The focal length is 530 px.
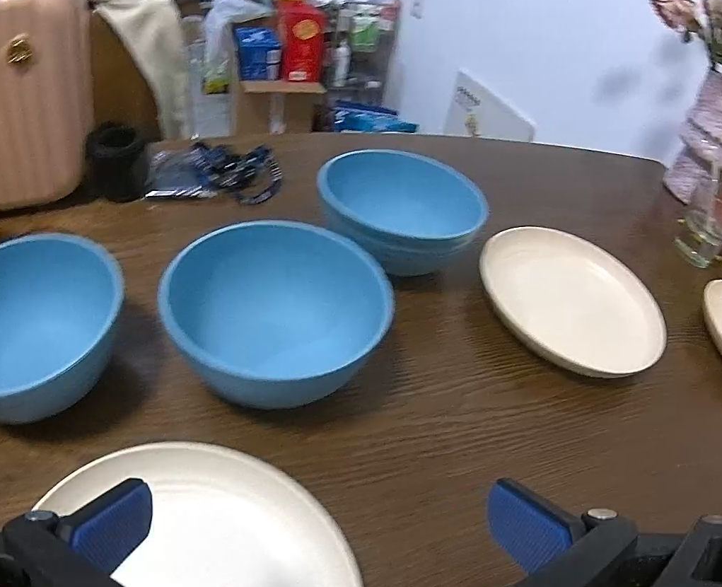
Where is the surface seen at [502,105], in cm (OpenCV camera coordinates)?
(40.0, -53.6, 139.6)

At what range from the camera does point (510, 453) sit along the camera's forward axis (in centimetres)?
34.9

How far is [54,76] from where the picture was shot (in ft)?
1.255

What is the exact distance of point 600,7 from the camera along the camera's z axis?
99.2 cm

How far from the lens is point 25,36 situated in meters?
0.345

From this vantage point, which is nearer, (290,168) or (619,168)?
(290,168)

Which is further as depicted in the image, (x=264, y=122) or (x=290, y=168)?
(x=264, y=122)

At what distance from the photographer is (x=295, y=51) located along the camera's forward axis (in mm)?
1759

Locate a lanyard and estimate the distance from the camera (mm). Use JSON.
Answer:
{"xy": [218, 167], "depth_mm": 537}

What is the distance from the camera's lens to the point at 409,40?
186.0 cm

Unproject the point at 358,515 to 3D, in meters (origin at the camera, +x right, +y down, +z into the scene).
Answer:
(-0.001, 0.132, 0.297)

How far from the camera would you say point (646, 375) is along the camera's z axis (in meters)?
0.437

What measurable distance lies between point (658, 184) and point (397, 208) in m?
0.573

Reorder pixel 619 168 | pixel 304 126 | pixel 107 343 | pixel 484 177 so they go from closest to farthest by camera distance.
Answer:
pixel 107 343 → pixel 484 177 → pixel 619 168 → pixel 304 126

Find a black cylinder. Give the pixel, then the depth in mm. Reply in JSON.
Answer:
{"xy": [114, 158], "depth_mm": 459}

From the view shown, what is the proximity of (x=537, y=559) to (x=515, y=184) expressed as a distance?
0.616m

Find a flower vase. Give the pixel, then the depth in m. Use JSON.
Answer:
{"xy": [719, 130], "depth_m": 0.672}

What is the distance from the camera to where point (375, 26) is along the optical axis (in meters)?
1.830

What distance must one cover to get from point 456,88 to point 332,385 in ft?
4.927

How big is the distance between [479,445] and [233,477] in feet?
0.556
